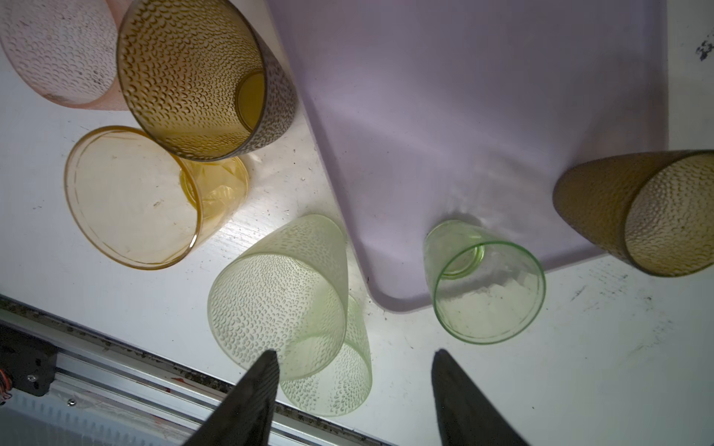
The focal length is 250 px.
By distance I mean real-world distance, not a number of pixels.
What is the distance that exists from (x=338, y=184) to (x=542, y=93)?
0.181 meters

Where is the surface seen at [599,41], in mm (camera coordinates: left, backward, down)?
(-187, -193, -128)

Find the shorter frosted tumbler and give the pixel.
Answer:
(339, 385)

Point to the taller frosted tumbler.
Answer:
[278,297]

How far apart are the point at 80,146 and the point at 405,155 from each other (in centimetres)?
21.6

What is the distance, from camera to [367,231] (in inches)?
9.44

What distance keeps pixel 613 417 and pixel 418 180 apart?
355 mm

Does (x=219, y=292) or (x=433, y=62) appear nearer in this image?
(x=219, y=292)

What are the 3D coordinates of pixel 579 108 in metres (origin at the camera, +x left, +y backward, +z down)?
(-0.183, -0.205, -0.085)

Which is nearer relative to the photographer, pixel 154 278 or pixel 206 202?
pixel 206 202

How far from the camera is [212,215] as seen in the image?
0.166 meters

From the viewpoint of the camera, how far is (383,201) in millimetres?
231

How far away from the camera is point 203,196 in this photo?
0.153m

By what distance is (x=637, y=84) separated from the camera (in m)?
0.199

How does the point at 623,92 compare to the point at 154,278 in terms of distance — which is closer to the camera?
the point at 623,92

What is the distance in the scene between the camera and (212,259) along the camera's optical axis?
0.851 feet

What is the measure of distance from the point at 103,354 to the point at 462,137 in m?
0.461

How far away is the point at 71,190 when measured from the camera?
0.499 feet

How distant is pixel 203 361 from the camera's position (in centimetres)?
29.6
